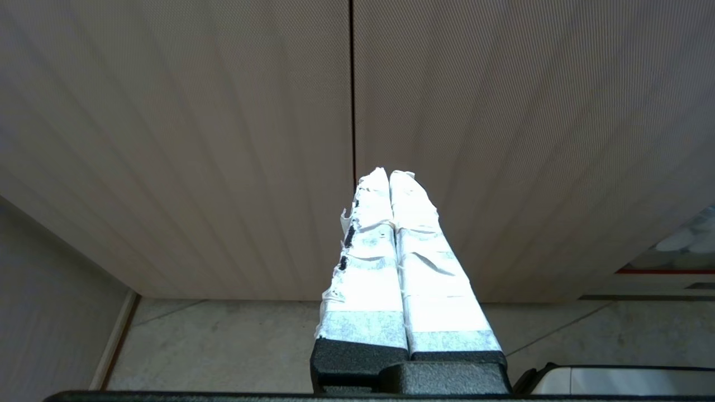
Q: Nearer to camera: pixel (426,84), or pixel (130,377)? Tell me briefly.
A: Of pixel (130,377) and pixel (426,84), the one nearer the lens is pixel (426,84).
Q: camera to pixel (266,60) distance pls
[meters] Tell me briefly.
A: Measured from the camera, pixel (266,60) is 0.266 m away.
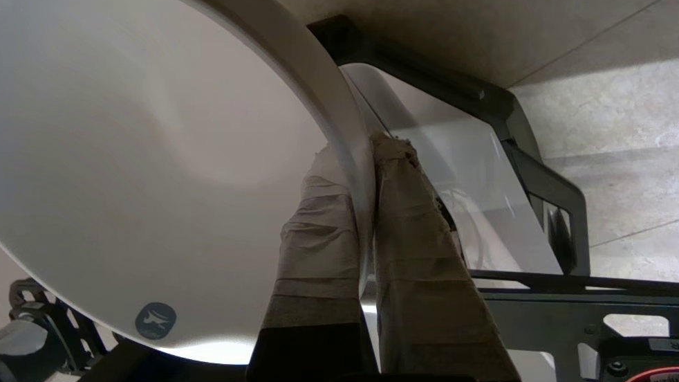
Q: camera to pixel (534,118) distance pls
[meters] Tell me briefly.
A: Measured from the camera, pixel (534,118) is 0.683 m away.
